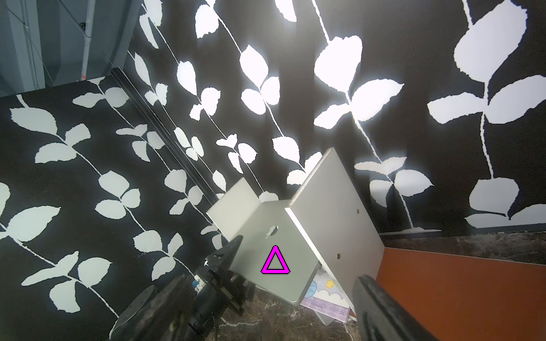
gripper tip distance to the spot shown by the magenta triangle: 271 mm
